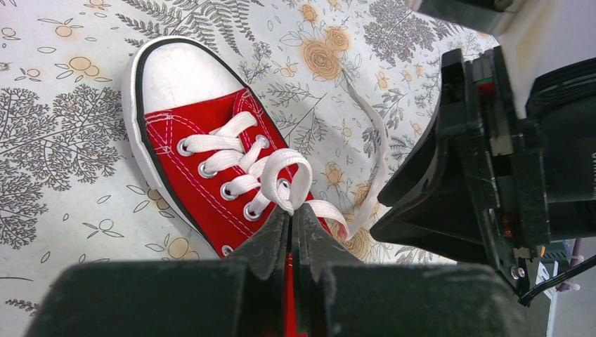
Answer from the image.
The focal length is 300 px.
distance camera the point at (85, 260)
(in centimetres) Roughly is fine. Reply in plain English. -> The point at (85, 260) appears at a camera distance of 16 centimetres.
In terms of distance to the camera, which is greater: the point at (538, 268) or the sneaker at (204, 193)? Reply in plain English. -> Seen from the camera, of the point at (538, 268) and the sneaker at (204, 193) the further one is the point at (538, 268).
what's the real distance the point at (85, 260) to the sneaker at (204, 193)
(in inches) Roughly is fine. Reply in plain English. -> Going straight from the point at (85, 260) to the sneaker at (204, 193) covers 3 inches.
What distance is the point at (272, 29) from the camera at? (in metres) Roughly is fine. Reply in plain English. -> The distance between the lens and the point at (272, 29) is 0.28 metres.
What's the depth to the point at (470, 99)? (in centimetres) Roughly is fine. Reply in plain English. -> From where the picture was taken, the point at (470, 99) is about 13 centimetres away.
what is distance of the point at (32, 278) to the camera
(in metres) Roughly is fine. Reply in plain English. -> The depth of the point at (32, 278) is 0.15 metres.
